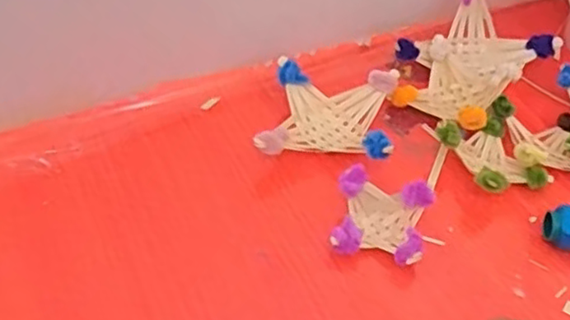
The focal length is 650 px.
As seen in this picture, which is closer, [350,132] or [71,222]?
[71,222]

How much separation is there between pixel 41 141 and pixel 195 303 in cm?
15.2

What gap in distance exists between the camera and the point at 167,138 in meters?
0.455

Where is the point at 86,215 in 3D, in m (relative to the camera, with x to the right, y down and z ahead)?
(-0.116, 0.033, 0.398)

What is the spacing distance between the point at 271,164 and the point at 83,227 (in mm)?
125

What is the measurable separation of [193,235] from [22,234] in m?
0.095

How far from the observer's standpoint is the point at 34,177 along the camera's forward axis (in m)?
0.416

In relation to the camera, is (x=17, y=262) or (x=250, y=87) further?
(x=250, y=87)

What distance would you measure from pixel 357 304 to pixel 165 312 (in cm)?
10.4

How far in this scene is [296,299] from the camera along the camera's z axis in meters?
0.363

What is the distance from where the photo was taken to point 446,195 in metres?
0.419

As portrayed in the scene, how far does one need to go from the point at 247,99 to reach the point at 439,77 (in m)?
0.144

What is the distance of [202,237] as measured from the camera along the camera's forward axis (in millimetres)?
395

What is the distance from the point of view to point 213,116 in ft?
1.539

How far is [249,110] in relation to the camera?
0.478 meters

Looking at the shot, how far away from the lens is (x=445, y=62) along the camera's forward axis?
0.484 metres

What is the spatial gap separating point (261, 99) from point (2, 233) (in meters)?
0.193

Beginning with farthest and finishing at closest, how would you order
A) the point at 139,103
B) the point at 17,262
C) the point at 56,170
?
the point at 139,103, the point at 56,170, the point at 17,262

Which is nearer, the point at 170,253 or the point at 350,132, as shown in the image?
the point at 170,253

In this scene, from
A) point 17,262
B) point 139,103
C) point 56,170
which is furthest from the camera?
point 139,103

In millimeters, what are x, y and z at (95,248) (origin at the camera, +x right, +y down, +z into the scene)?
(-107, 50, 382)

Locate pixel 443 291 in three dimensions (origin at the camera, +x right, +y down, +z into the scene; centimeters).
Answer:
(9.1, 7.6, 37.0)

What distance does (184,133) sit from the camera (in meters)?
0.458
